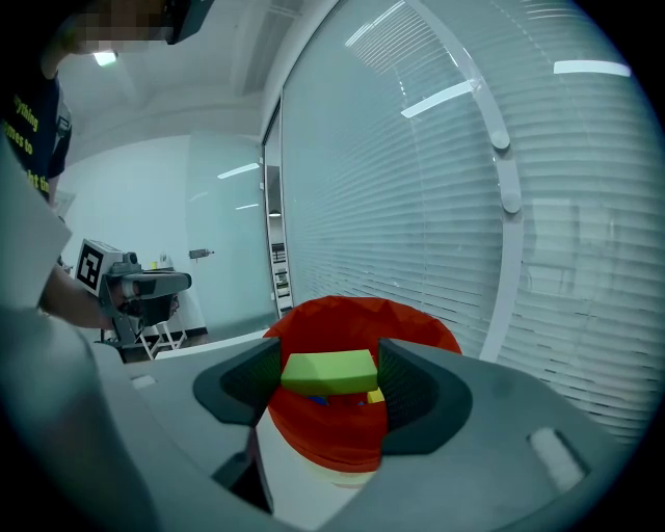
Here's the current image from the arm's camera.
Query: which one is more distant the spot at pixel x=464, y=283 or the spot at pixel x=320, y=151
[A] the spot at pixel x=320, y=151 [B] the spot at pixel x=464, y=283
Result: A
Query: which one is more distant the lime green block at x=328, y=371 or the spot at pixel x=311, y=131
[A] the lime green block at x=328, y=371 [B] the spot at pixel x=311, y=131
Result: B
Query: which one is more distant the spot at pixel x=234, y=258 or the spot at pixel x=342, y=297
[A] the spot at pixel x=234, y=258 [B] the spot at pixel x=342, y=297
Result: A
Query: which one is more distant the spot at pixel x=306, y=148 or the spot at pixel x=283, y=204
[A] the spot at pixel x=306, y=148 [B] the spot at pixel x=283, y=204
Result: B
